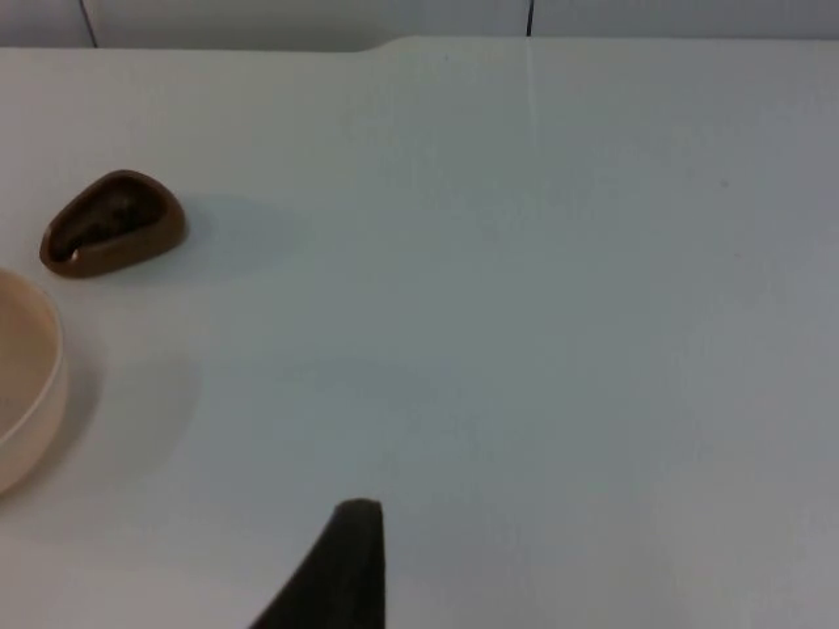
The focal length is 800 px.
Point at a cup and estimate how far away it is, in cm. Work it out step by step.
Position in the image: (24, 380)
Edge pixels: (34, 285), (34, 465)
Size in pixels = 465 − 285 = 180 px
Real size ≈ 10.0 cm
Depth = focal length × real size ÷ size in pixels = 800 × 10.0 ÷ 180 = 44.4 cm
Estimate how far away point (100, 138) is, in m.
0.63
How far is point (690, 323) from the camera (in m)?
0.50
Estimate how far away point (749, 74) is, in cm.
68.6
